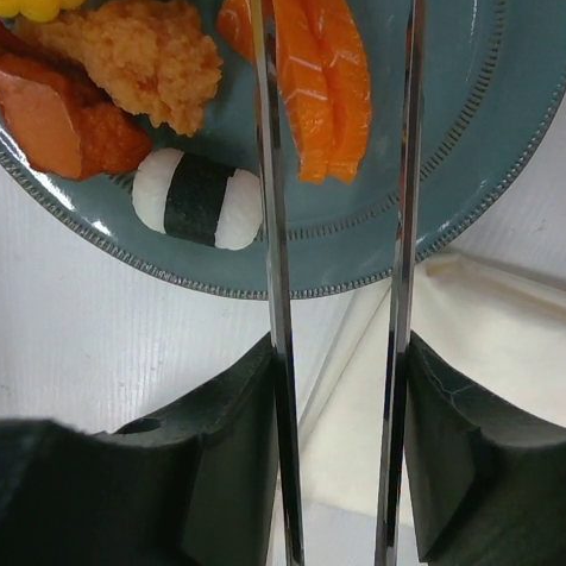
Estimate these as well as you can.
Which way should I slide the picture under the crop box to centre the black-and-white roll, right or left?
right

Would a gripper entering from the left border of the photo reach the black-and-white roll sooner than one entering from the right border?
yes

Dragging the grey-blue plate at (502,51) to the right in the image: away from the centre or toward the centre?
away from the centre

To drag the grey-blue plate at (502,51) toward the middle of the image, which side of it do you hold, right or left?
left

